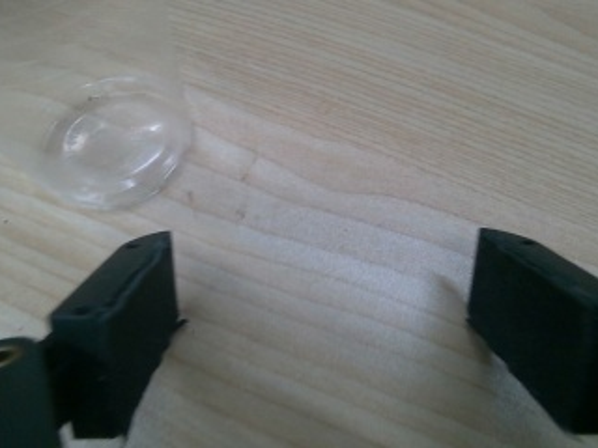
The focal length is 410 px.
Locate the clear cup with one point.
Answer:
(116, 148)

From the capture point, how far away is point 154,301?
0.245 feet

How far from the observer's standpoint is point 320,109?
135 mm

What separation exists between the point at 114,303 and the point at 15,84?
0.120 m

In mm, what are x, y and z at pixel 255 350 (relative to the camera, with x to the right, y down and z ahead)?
(-11, 31, 99)

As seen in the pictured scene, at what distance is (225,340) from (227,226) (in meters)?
0.032

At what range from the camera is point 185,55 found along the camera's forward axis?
5.76 inches

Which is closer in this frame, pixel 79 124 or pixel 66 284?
pixel 66 284

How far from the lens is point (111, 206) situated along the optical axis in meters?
0.116

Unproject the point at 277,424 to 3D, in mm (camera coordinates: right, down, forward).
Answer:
(-5, 45, 91)

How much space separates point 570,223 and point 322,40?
10.3cm

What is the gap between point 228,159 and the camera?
12.5 cm

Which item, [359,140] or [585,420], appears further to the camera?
[359,140]

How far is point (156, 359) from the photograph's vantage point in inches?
2.97

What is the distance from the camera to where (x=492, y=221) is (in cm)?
11.7

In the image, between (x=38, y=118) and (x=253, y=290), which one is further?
(x=38, y=118)

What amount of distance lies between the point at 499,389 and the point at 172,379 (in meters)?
0.077

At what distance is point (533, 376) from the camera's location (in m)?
0.071
